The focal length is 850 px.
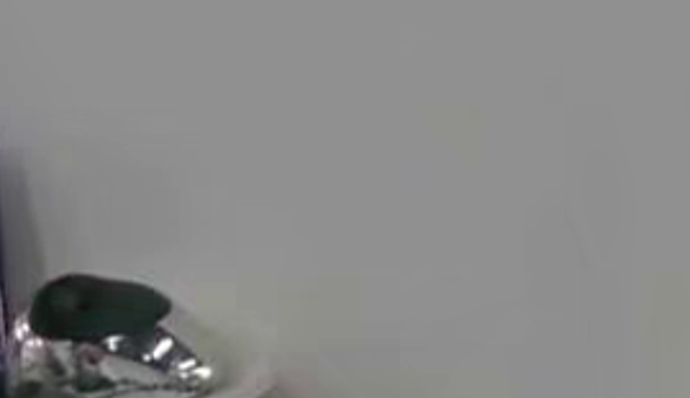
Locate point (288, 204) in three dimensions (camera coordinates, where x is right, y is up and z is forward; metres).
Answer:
(-0.049, -0.006, 0.759)

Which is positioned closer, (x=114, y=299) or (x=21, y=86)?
(x=114, y=299)

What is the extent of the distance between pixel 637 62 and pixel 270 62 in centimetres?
31.4

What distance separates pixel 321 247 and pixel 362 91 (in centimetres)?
14.0

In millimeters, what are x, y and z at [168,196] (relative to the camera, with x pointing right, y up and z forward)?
(-164, 1, 804)

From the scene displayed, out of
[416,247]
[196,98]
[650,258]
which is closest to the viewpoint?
[650,258]

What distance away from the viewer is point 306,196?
0.75m

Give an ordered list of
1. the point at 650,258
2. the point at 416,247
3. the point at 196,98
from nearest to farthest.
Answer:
the point at 650,258, the point at 416,247, the point at 196,98

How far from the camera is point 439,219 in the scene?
0.71 meters

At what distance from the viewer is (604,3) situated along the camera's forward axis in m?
0.66

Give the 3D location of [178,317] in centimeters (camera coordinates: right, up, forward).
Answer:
(-14.5, -10.4, 74.6)

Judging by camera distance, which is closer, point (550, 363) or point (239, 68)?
point (550, 363)

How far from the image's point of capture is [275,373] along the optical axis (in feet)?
2.50

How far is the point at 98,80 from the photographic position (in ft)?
2.73

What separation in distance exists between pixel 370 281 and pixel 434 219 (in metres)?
0.08

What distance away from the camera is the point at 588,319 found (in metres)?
0.66

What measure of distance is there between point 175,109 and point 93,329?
214 mm

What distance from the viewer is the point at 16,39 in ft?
2.85

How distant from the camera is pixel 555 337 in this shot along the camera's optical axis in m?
0.67

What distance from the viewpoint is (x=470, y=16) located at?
2.304 feet

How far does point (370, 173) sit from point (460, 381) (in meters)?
0.19

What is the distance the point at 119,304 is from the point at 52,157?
0.638 ft

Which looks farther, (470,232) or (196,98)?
(196,98)
